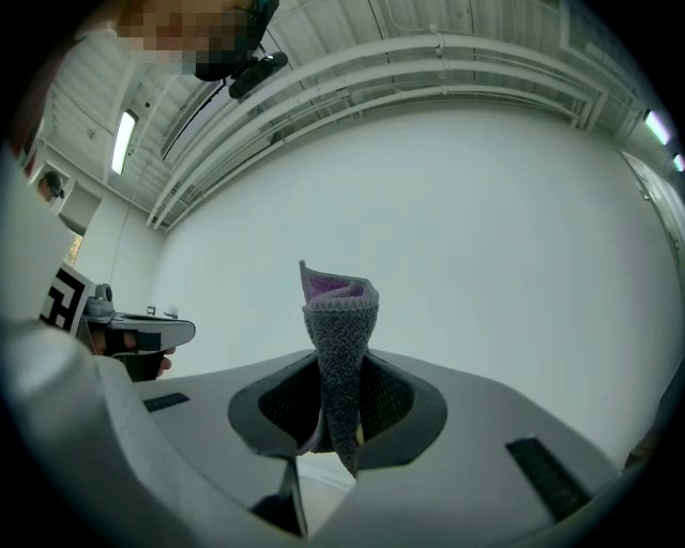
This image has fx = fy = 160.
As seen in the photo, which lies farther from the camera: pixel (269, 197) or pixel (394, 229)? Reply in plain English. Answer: Pixel (269, 197), it's more distant.
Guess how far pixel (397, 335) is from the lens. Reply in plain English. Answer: Maybe 0.446 m.
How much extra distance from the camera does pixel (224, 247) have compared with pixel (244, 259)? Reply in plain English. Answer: Pixel (224, 247) sits 0.137 m further back.
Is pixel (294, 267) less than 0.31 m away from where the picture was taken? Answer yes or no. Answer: No
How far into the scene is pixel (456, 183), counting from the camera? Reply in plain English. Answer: 0.542 m or so.
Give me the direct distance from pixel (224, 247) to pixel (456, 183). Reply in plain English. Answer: Just about 1.371 m.
